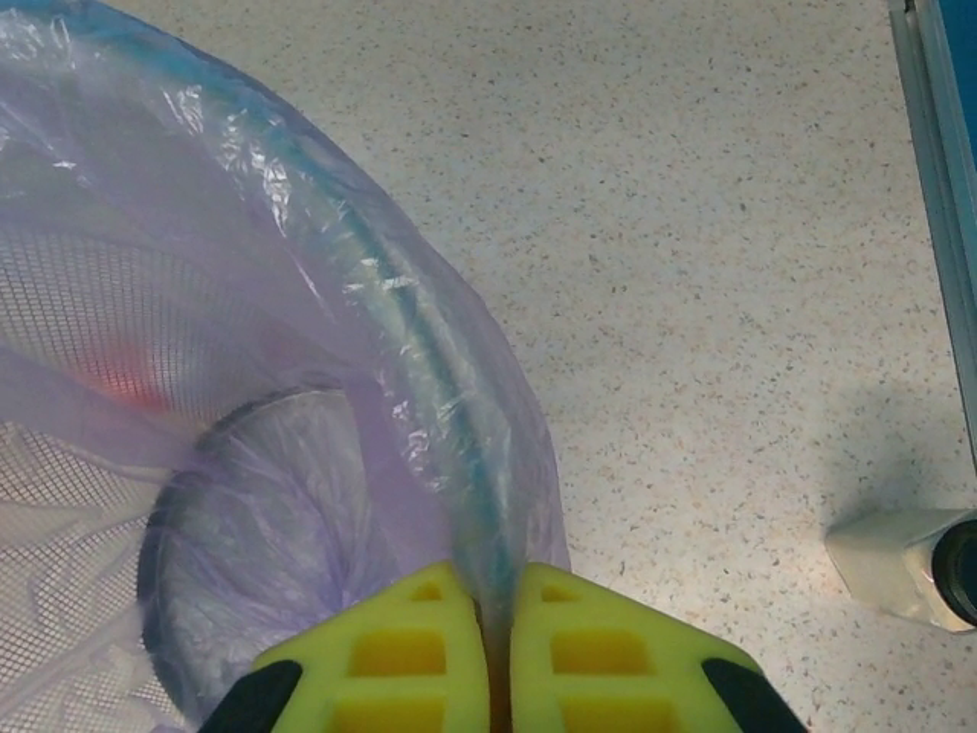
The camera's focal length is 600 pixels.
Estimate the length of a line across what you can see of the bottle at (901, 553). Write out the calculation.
True size ≈ 5.2 cm
Edge pixels: (901, 510), (901, 616)
Apparent size = 616 - 510 = 106 px
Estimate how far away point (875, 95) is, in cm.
39.5
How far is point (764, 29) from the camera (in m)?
0.414
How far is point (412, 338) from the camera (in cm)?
8.8
